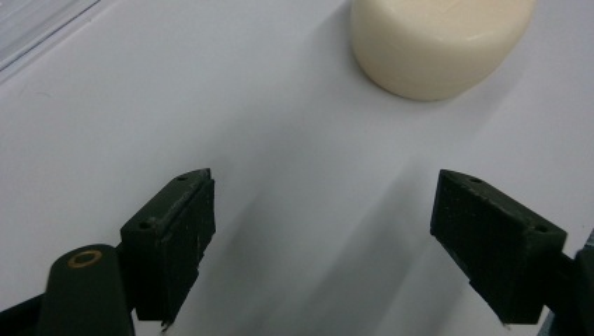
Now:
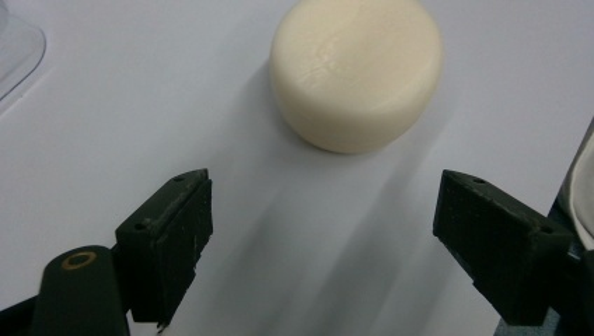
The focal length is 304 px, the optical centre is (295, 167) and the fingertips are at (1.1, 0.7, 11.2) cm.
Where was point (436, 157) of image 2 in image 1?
[504, 116]
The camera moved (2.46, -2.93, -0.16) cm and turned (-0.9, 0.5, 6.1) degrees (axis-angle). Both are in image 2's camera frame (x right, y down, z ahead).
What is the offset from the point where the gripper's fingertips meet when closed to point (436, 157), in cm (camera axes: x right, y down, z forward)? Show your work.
Match in image 1: (504, 116)
Lens distortion: small
With the camera's turn undone = (504, 116) rotated by (0.9, -0.5, -6.1) degrees = (494, 90)
Parallax in y = 90 − 157 = -67 px
Pixels from centre = 90 − 167 = -77 px
Depth = (focal length × move down − pixels from centre × move ahead) / parallax = (304 × (-2.93) − (-77) × (-0.16)) / (-67) = (-890.72 − 12.32) / (-67) = -903.04 / (-67) = 13.5 cm
Right of the camera = (x − centre x) × depth / focal length = (436 − 295) × 13.5 / 304 = 6.3 cm
Down from the camera = (y − centre y) × depth / focal length = (157 − 167) × 13.5 / 304 = -0.4 cm
Offset = (right, down, depth) − fingertips = (6.3, -0.4, 13.5) − (1.1, 0.7, 11.2) = (5.2, -1.1, 2.3) cm
Between the fingers? no
